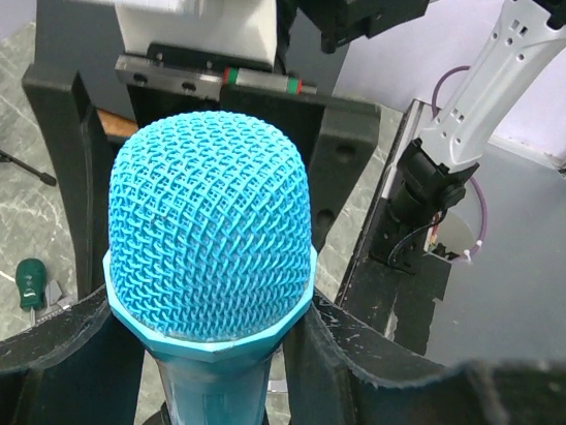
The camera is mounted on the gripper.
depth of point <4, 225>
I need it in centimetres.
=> 54.2 centimetres.
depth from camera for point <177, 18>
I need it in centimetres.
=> About 15.7 centimetres.
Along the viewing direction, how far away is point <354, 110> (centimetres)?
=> Close to 16.5 centimetres.
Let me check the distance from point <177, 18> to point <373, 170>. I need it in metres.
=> 0.618 metres or so.
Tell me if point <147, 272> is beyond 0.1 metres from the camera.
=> No.
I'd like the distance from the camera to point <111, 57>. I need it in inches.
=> Somewhere near 24.5 inches.
